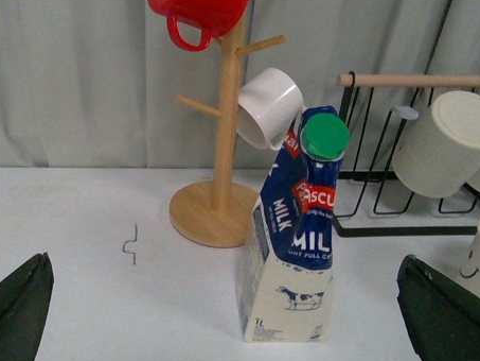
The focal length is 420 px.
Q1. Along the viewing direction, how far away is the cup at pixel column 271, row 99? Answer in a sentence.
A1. I'd say 45.9 centimeters.

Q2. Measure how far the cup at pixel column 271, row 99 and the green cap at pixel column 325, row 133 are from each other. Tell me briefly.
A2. About 18.3 centimeters, straight-line.

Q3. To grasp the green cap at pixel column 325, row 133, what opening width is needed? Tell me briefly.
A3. The green cap at pixel column 325, row 133: about 3.1 centimeters.

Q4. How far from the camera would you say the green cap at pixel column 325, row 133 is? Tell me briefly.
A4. 28.3 centimeters from the camera.

